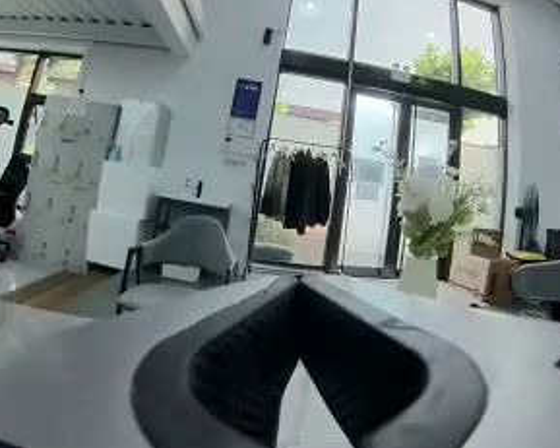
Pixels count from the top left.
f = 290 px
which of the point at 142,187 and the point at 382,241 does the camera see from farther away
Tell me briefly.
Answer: I'd go with the point at 382,241.
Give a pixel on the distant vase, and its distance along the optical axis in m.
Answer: 419,262, 0.5 m
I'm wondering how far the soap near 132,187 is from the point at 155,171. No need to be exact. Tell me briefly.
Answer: I can't see the soap here.
